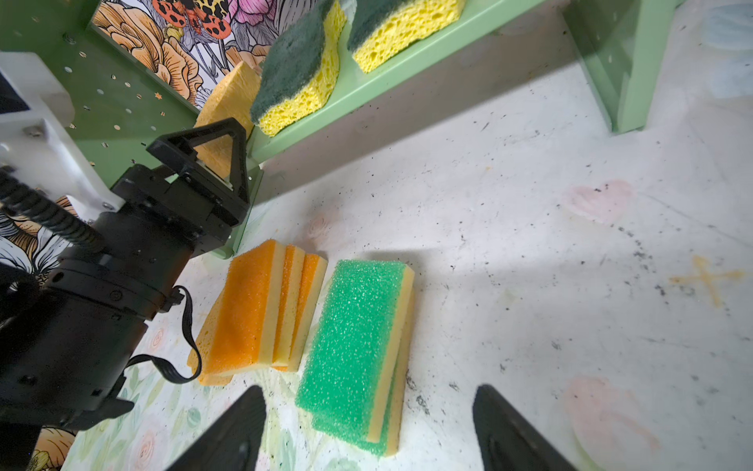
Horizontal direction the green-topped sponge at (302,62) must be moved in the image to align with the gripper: right.
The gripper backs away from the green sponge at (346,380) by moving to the right.
